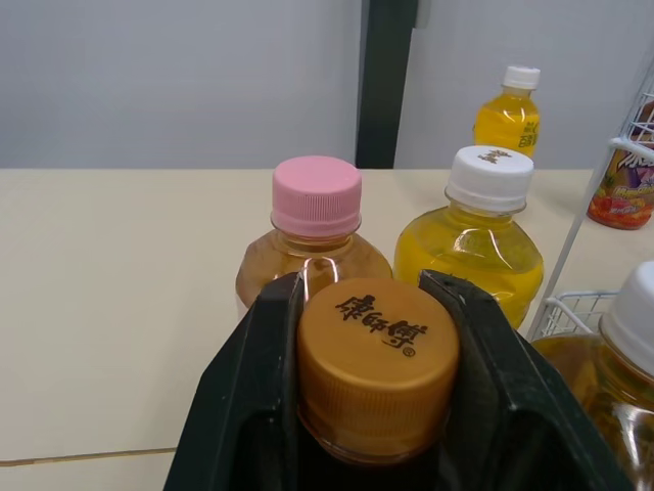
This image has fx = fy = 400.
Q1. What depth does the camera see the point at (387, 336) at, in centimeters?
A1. 7.2 centimeters

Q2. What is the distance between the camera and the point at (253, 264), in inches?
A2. 5.7 inches

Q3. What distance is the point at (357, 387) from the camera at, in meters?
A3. 0.063 meters

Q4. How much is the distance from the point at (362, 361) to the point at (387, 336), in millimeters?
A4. 8 millimeters

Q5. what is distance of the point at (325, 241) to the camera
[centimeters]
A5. 12.9 centimeters

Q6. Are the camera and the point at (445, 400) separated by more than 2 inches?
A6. yes

